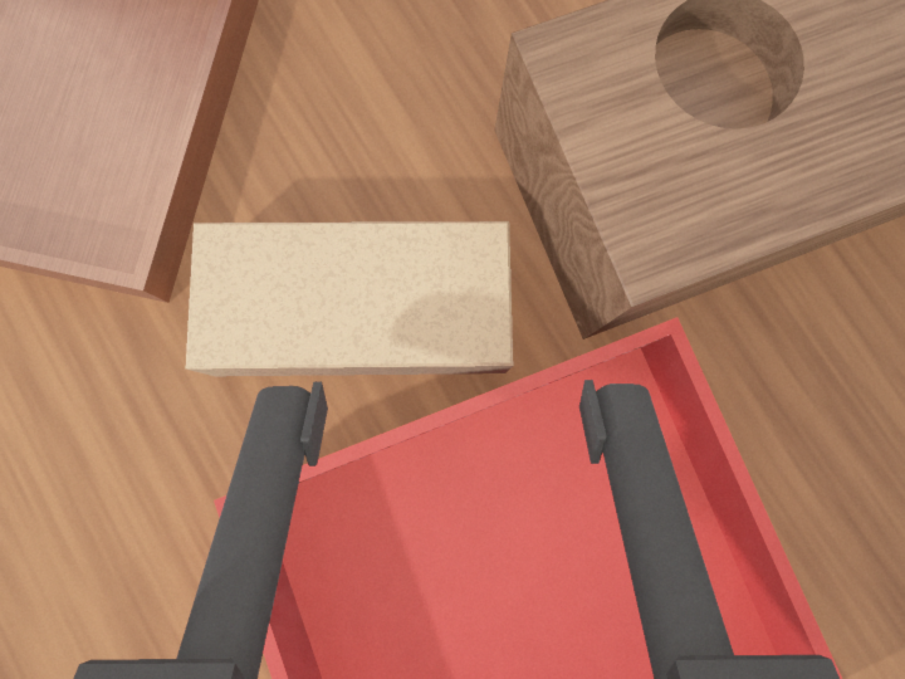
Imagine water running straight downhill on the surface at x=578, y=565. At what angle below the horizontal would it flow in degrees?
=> 0
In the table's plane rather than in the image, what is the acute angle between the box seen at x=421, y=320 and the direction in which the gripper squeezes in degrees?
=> 0
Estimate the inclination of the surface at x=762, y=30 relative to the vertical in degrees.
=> 0
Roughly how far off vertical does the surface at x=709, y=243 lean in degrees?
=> 90
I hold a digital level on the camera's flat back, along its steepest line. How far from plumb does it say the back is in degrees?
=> 81
